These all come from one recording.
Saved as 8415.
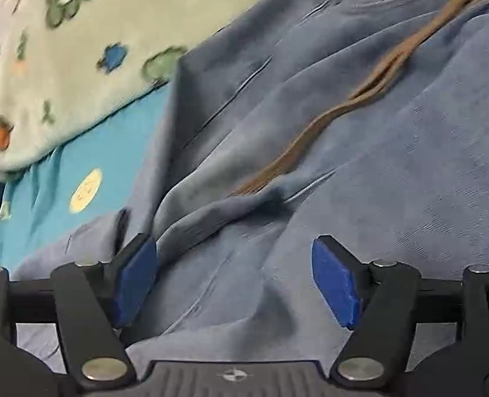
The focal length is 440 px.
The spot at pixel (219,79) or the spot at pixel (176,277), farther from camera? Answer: Given the spot at pixel (219,79) and the spot at pixel (176,277), the farther one from the lens is the spot at pixel (219,79).
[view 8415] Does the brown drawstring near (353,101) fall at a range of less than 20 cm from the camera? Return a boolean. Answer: False
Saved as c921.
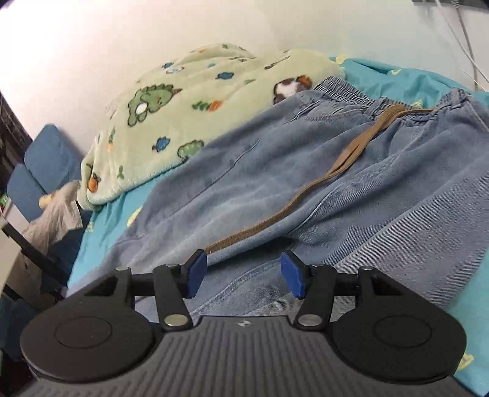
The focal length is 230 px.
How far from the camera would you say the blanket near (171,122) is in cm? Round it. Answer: The distance from the camera to the blanket near (171,122) is 55 cm.
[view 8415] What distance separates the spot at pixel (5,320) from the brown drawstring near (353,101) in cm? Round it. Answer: The actual distance between the spot at pixel (5,320) and the brown drawstring near (353,101) is close to 27 cm.
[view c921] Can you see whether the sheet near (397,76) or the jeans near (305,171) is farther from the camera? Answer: Measured from the camera, the farther of the sheet near (397,76) and the jeans near (305,171) is the sheet.
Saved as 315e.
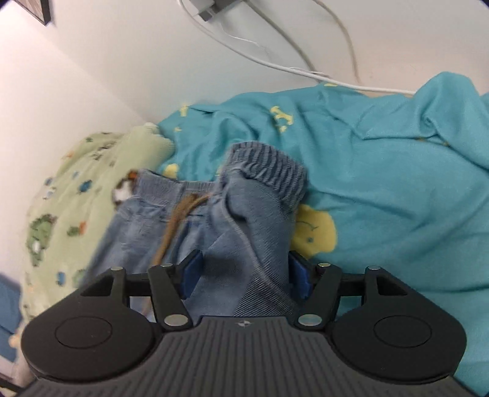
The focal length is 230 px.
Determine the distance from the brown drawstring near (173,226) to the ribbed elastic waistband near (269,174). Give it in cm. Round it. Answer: Measured point to point, the brown drawstring near (173,226) and the ribbed elastic waistband near (269,174) are 13 cm apart.
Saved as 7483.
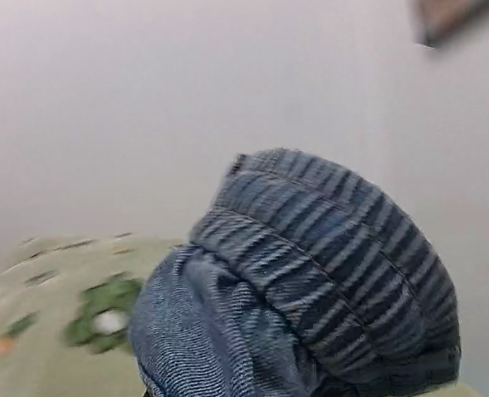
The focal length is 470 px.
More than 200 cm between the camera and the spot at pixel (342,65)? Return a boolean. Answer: False
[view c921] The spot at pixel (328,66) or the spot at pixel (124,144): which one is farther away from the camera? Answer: In terms of distance to the camera, between the spot at pixel (328,66) and the spot at pixel (124,144) the larger belongs to the spot at pixel (124,144).
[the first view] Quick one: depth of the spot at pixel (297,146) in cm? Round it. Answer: From the lens, the spot at pixel (297,146) is about 31 cm away.
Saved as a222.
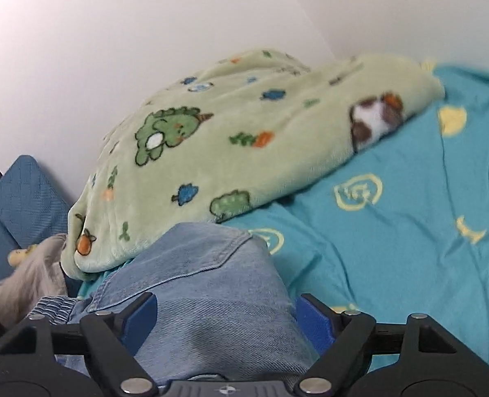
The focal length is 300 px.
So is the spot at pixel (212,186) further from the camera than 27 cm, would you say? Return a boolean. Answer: True
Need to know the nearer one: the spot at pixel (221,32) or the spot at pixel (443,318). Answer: Out of the spot at pixel (221,32) and the spot at pixel (443,318), closest to the camera is the spot at pixel (443,318).
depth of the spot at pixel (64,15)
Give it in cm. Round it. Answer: From where the picture was taken, the spot at pixel (64,15) is about 88 cm away.
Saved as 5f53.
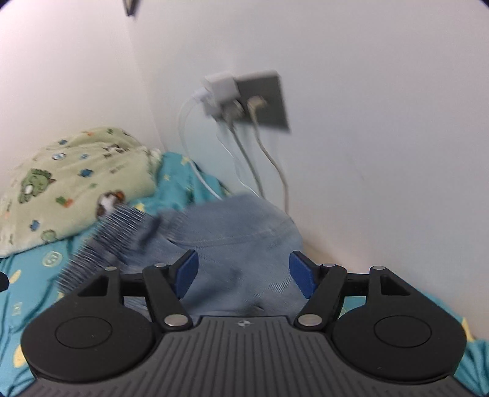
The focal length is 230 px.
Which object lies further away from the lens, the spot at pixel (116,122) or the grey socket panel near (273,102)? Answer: Out of the spot at pixel (116,122) and the grey socket panel near (273,102), the one further from the camera is the spot at pixel (116,122).
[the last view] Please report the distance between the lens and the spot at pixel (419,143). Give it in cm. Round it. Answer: The estimated depth of the spot at pixel (419,143) from the camera is 15 cm.
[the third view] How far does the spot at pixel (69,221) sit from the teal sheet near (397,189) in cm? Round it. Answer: A string stretched from the teal sheet near (397,189) to the spot at pixel (69,221) would measure 68 cm.
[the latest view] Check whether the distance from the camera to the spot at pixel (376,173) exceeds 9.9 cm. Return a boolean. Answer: True
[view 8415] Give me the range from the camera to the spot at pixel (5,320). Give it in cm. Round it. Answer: The range from the camera to the spot at pixel (5,320) is 7 cm.
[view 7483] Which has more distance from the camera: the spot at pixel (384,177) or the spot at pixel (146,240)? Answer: Of the spot at pixel (146,240) and the spot at pixel (384,177), the more distant from the viewpoint is the spot at pixel (384,177).
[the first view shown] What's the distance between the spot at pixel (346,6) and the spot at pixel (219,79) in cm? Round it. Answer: Measured in 3D, the distance from the spot at pixel (346,6) to the spot at pixel (219,79) is 15 cm.
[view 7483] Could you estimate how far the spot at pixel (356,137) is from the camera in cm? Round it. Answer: Seen from the camera, the spot at pixel (356,137) lies at a depth of 124 cm.
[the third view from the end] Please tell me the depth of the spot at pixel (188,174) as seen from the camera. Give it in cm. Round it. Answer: The distance from the camera to the spot at pixel (188,174) is 116 cm.
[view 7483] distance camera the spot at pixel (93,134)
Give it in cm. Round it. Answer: Seen from the camera, the spot at pixel (93,134) lies at a depth of 113 cm.
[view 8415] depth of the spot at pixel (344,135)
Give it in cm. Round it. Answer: The z-distance from the camera to the spot at pixel (344,135) is 29 cm.
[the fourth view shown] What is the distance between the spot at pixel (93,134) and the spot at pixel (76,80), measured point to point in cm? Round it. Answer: A straight line from the spot at pixel (93,134) to the spot at pixel (76,80) would be 16 cm long.
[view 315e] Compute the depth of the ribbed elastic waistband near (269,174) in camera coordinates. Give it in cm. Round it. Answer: The ribbed elastic waistband near (269,174) appears at a camera distance of 15 cm.
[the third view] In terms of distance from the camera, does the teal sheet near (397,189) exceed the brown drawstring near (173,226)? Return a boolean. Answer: False
